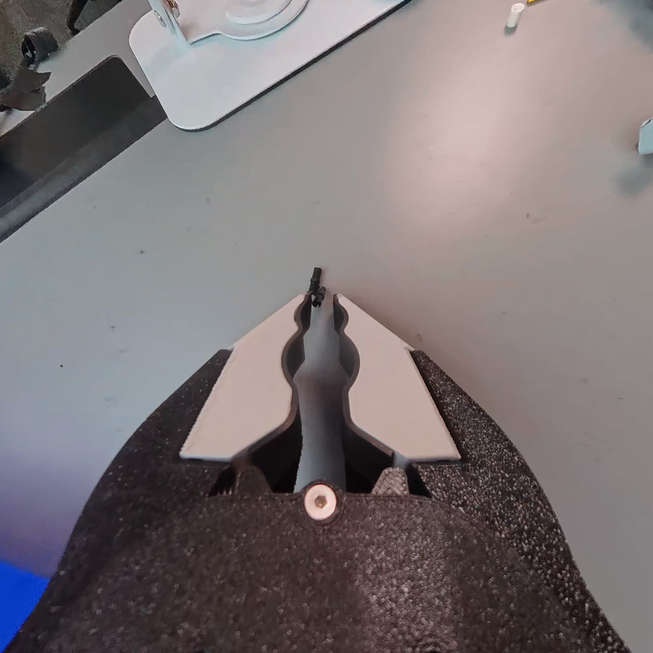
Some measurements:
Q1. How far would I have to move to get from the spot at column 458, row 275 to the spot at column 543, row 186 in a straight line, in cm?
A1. ~7 centimetres.

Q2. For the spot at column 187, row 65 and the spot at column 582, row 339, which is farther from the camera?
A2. The spot at column 187, row 65.

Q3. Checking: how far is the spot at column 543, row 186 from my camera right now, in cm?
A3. ~15 centimetres.

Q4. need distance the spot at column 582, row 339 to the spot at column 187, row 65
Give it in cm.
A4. ~34 centimetres.

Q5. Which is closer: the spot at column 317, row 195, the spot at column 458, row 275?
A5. The spot at column 458, row 275.

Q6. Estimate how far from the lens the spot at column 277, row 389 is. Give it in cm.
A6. ~8 centimetres.

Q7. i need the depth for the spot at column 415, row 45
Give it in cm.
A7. ~20 centimetres.

